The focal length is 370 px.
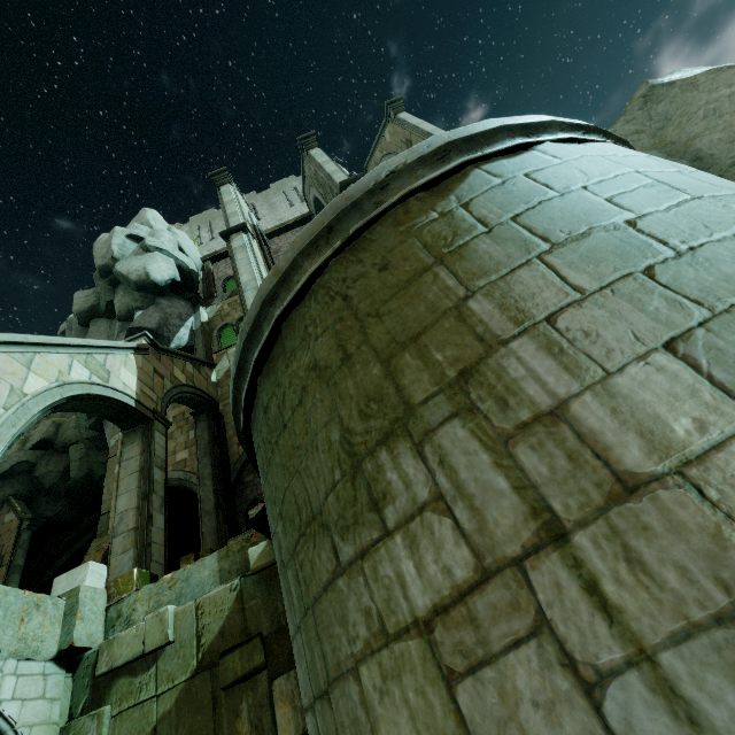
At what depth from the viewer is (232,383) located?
12.1 ft

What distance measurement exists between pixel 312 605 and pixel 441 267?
6.96ft

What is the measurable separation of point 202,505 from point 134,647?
251 inches

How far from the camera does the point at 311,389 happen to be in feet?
8.29

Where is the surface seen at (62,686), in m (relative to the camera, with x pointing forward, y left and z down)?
(4.84, 4.02, 4.20)

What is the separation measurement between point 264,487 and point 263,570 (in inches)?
116

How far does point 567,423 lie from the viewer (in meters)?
1.47

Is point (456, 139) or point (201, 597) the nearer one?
point (456, 139)

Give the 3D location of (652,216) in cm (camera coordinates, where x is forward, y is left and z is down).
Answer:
(197, -153, -81)

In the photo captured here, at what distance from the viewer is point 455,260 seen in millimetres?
2180

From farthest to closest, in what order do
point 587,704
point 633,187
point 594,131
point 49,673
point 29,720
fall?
point 49,673, point 29,720, point 594,131, point 633,187, point 587,704

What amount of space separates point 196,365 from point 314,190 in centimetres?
1050

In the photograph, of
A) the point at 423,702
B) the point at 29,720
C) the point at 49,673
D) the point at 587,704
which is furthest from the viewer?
the point at 49,673

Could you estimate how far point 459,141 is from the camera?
2.86 meters

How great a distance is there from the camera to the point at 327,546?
209 centimetres

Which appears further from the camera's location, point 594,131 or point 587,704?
point 594,131

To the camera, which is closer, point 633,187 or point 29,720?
point 633,187

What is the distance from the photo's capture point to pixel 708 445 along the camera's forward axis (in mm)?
1234

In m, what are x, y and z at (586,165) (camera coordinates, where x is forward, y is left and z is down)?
(2.49, -1.48, -1.36)

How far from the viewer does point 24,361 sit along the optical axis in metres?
6.58

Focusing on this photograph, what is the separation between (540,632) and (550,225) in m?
1.95

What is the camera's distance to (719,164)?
6.45 meters

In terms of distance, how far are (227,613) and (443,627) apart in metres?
4.92
